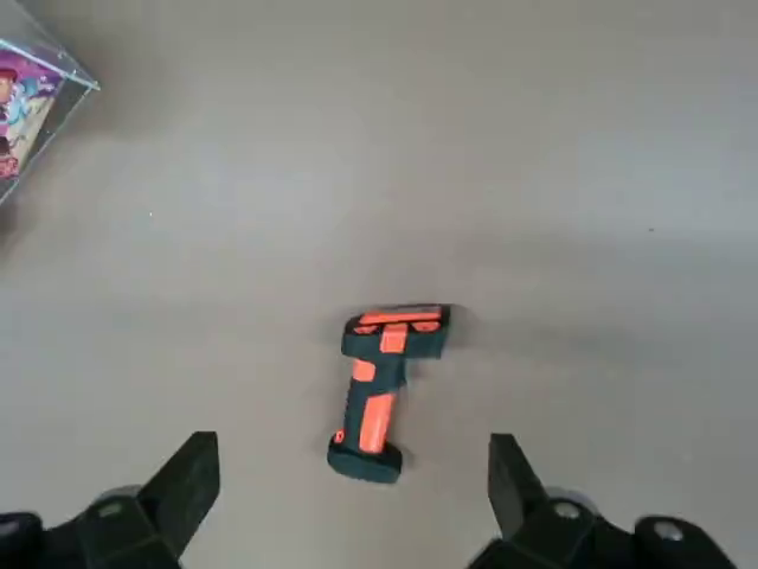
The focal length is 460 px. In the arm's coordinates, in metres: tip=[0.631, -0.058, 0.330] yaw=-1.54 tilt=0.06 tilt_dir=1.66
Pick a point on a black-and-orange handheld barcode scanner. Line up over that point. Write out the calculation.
Black-and-orange handheld barcode scanner: pixel (387, 337)
Spot straight below the gripper: (397, 298)
Offset right in the picture ≈ -0.007 m
Offset up in the picture ≈ -0.028 m
Picture right, in the arm's axes = (cos(yaw), sin(yaw)) = (cos(-1.54), sin(-1.54)) = (0.031, -1.000)
Picture up, in the arm's axes = (-sin(yaw), cos(yaw)) = (1.000, 0.031)
Move = offset right · picture right + offset up · picture up = -0.007 · (0.031, -1.000) + (-0.028) · (1.000, 0.031) = (-0.028, 0.006) m
New position = tip + move = (0.631, -0.058) + (-0.028, 0.006) = (0.603, -0.052) m
Distance to move = √((-0.028)² + 0.006²) = 0.029 m
Already lined up (within 0.02 m)? 0.029 ≥ 0.02, so no
